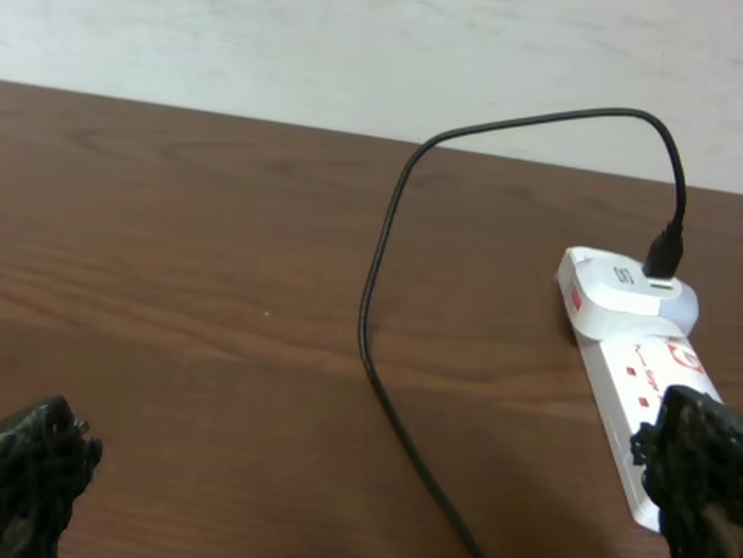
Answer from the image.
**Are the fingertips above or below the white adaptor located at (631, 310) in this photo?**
Below.

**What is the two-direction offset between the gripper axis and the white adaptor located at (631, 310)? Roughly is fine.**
Right: 0.16 m; down: 0.11 m.

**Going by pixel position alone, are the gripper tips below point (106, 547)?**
No.

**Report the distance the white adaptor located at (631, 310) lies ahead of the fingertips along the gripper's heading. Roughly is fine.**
0.22 m.

